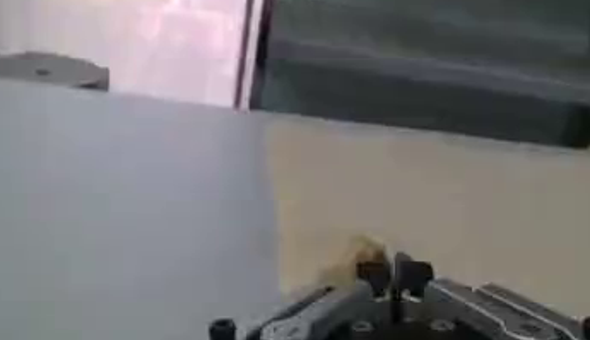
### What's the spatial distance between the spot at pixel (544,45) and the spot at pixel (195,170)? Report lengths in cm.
127.0 centimetres

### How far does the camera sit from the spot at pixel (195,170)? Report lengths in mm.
371 millimetres

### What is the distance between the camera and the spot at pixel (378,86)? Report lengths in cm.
139.2 centimetres

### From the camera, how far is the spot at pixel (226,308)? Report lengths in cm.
25.8 centimetres

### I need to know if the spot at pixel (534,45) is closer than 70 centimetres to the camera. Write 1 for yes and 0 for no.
0

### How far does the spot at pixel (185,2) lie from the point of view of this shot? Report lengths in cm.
147.0 centimetres

